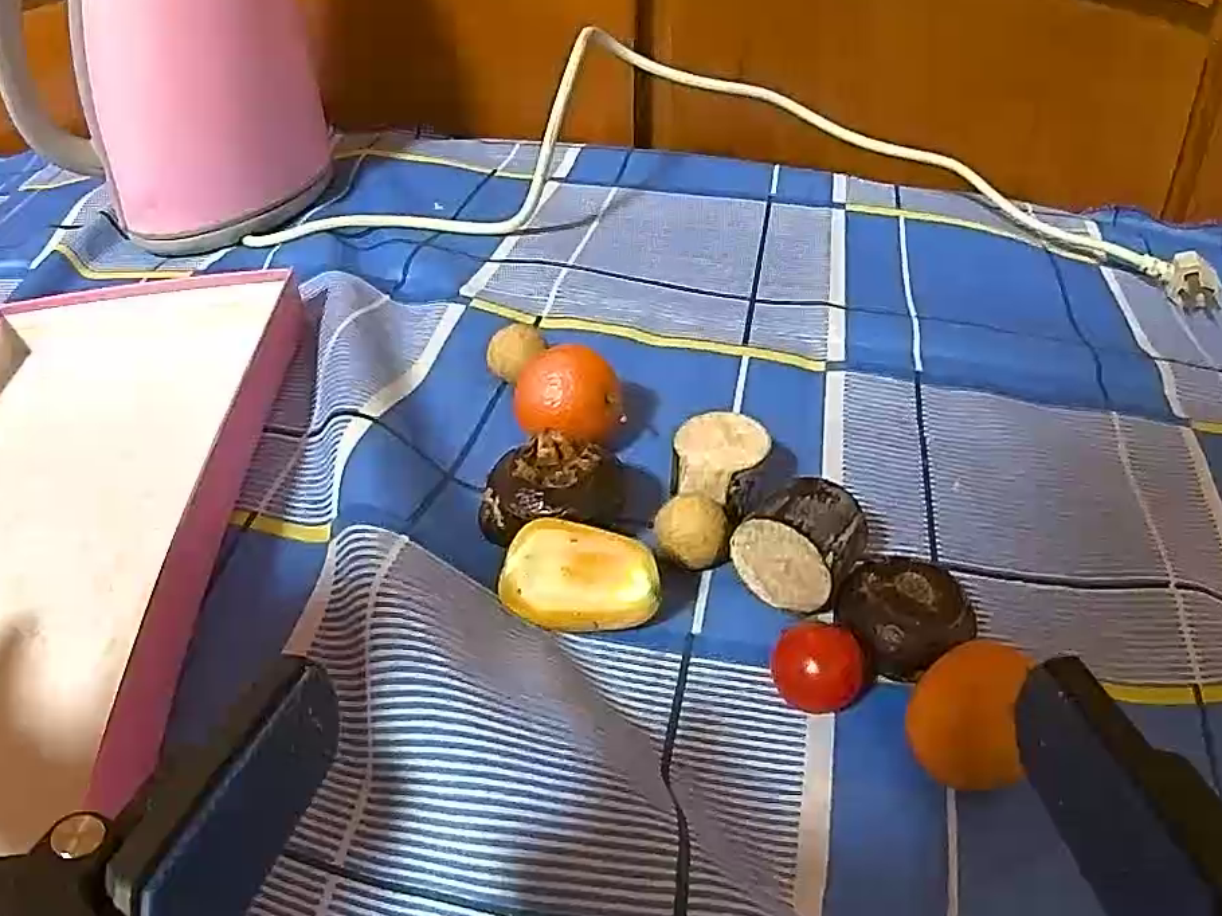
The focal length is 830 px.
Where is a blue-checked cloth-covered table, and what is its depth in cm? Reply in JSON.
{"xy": [1096, 418], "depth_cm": 33.5}
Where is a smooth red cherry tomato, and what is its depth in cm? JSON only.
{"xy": [819, 665], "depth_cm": 21.5}
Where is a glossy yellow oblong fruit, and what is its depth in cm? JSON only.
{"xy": [580, 578], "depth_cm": 22.9}
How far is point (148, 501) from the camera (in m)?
0.26
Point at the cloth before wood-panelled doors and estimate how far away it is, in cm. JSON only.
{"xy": [1007, 384], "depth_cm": 35.3}
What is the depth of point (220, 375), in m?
0.32
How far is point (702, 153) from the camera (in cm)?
55.1
